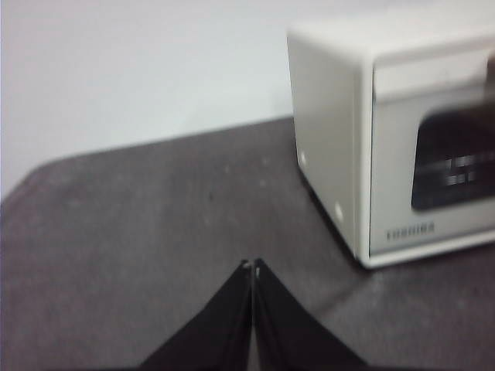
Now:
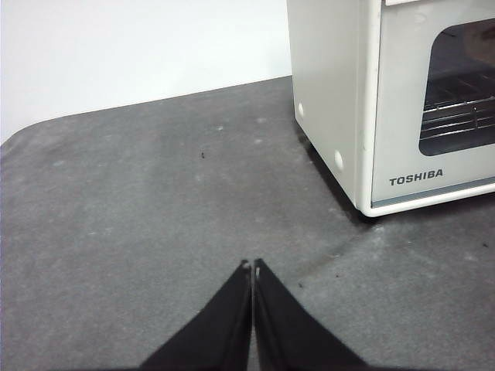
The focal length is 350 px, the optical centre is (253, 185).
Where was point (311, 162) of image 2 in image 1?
[313, 206]
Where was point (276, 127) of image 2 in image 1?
[280, 169]
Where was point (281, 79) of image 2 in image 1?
[284, 120]
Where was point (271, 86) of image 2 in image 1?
[274, 127]
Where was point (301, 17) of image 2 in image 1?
[302, 79]
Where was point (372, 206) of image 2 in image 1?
[370, 257]
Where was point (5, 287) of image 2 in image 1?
[28, 330]
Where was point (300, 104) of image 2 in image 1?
[302, 154]
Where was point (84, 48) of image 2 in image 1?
[99, 93]
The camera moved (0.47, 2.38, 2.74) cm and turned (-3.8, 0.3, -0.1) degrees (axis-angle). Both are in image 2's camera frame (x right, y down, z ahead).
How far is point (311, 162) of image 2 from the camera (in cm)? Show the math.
In image 1: (313, 206)
Lens distortion: small
Corrected for the turn = (313, 206) rotated by (3.8, -0.3, 0.1) degrees = (311, 183)
Shift in y = 183 - 162 = 21 px
Pixels from centre = 183 - 185 = -2 px
Depth = (focal length * move down - pixels from centre * move ahead) / shift = (350 * 2.38 - (-2) * 2.74) / 21 = (833 - (-5.48)) / 21 = 838.48 / 21 = 39.9 cm
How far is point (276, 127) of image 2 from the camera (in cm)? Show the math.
In image 1: (280, 169)
Lens distortion: small
Corrected for the turn = (280, 169) rotated by (3.8, -0.3, 0.1) degrees = (278, 146)
Shift in y = 146 - 127 = 19 px
Pixels from centre = 146 - 185 = -39 px
Depth = (focal length * move down - pixels from centre * move ahead) / shift = (350 * 2.38 - (-39) * 2.74) / 19 = (833 - (-106.86)) / 19 = 939.86 / 19 = 49.5 cm
